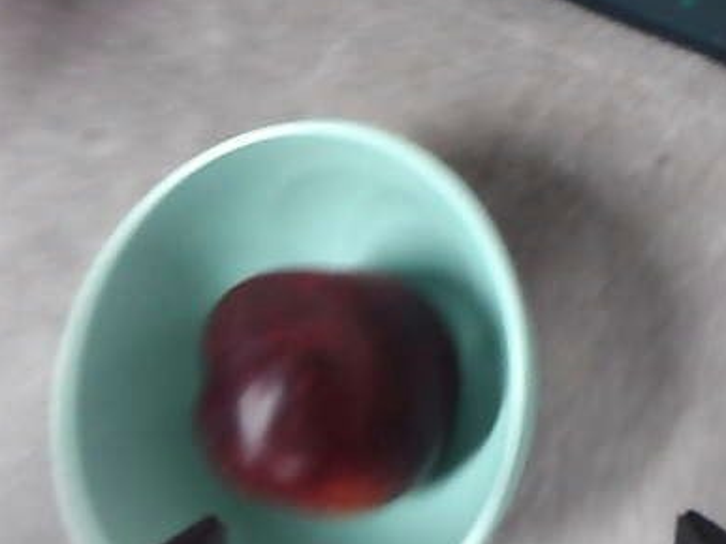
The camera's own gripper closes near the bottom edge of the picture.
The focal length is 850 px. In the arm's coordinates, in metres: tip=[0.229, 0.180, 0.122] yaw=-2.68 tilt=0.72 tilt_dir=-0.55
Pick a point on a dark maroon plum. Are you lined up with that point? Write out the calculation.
Dark maroon plum: at (330, 388)
Going straight down, the gripper lands at: (614, 540)
Offset right in the image ~ -0.047 m
Offset up in the image ~ 0.031 m
Image right, in the arm's axes = (cos(yaw), sin(yaw)) = (cos(-2.68), sin(-2.68)) = (-0.895, -0.445)
Image up, in the arm's axes = (-sin(yaw), cos(yaw)) = (0.445, -0.895)
Move = offset right * image right + offset up * image up = -0.047 * (-0.895, -0.445) + 0.031 * (0.445, -0.895) = (0.056, -0.007) m
New position = tip + move = (0.229, 0.180) + (0.056, -0.007) = (0.285, 0.173) m
Distance to move = sqrt(0.056**2 + (-0.007)**2) = 0.056 m
Lined up (within 0.02 m)? 0.056 >= 0.02, so no
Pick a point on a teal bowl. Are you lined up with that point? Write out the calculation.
Teal bowl: at (305, 194)
Going straight down, the gripper lands at: (614, 540)
Offset right in the image ~ -0.067 m
Offset up in the image ~ 0.086 m
Image right, in the arm's axes = (cos(yaw), sin(yaw)) = (cos(-2.68), sin(-2.68)) = (-0.895, -0.445)
Image up, in the arm's axes = (-sin(yaw), cos(yaw)) = (0.445, -0.895)
Move = offset right * image right + offset up * image up = -0.067 * (-0.895, -0.445) + 0.086 * (0.445, -0.895) = (0.098, -0.047) m
New position = tip + move = (0.229, 0.180) + (0.098, -0.047) = (0.327, 0.133) m
Distance to move = sqrt(0.098**2 + (-0.047)**2) = 0.109 m
Lined up (within 0.02 m)? 0.109 >= 0.02, so no
